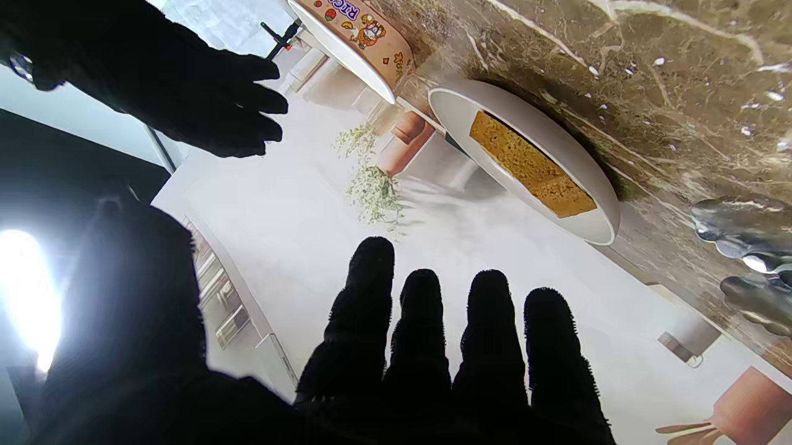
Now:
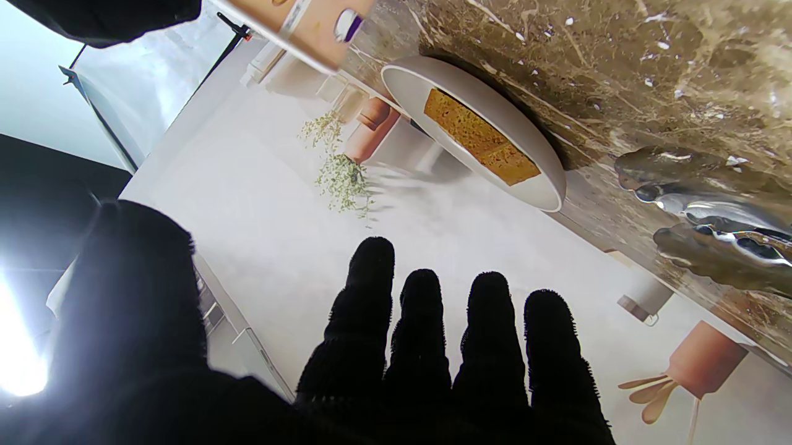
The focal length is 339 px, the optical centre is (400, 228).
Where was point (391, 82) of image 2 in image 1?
[438, 103]
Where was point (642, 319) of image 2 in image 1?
[685, 359]
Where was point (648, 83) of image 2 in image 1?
[746, 131]
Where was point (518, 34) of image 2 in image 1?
[592, 68]
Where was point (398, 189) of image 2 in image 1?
[429, 204]
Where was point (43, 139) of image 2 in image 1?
[88, 134]
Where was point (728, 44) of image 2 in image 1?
out of view
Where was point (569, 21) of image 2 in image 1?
[659, 61]
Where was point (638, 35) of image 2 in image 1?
[745, 83]
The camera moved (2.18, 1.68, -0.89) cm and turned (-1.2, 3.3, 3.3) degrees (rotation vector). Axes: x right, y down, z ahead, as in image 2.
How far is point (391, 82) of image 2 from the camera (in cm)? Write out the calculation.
Same point in image 1: (438, 103)
Lens distortion: small
Corrected for the turn = (438, 103) rotated by (1.2, -3.3, -3.3) degrees = (411, 94)
Disparity in x = 411 − 391 = 20 px
Pixels from centre = 411 − 400 = 11 px
Depth = (focal length × move right − pixels from centre × move ahead) ÷ disparity = (339 × 2.18 − 11 × (-0.89)) ÷ 20 = (739.02 − (-9.79)) ÷ 20 = 748.81 ÷ 20 = 37.4 cm
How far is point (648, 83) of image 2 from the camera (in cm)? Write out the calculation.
Same point in image 1: (746, 131)
Lens distortion: small
Corrected for the turn = (746, 131) rotated by (1.2, -3.3, -3.3) degrees = (704, 110)
Disparity in x = 704 − 648 = 56 px
Pixels from centre = 704 − 400 = 304 px
Depth = (focal length × move right − pixels from centre × move ahead) ÷ disparity = (339 × 2.18 − 304 × (-0.89)) ÷ 56 = (739.02 − (-270.56)) ÷ 56 = 1009.58 ÷ 56 = 18.0 cm
